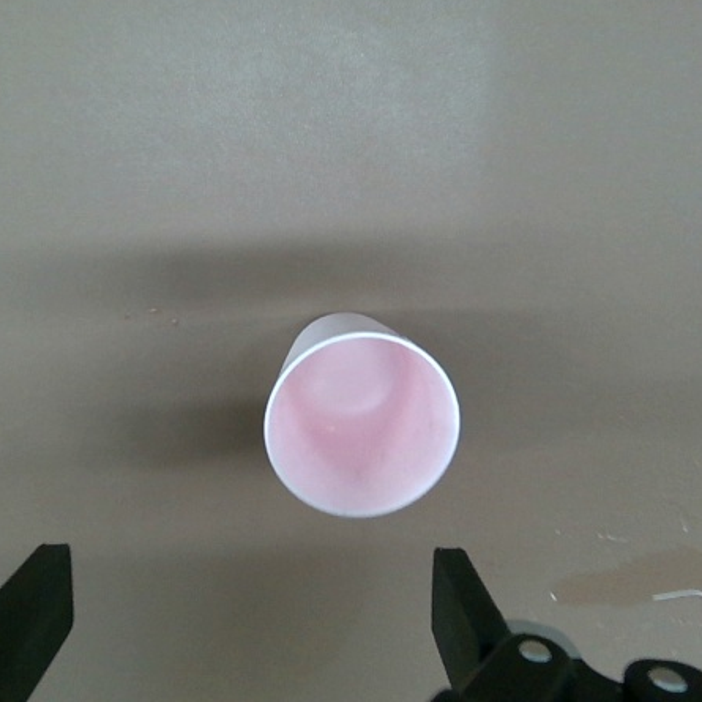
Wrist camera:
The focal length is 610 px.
(1) If the end effector should aim straight at the small pale pink plastic cup, what in-plane move is needed?
Solution: right: 4.6 cm, up: 0.7 cm
(2) How far from the camera would you say the small pale pink plastic cup is?
Solution: 31.7 cm
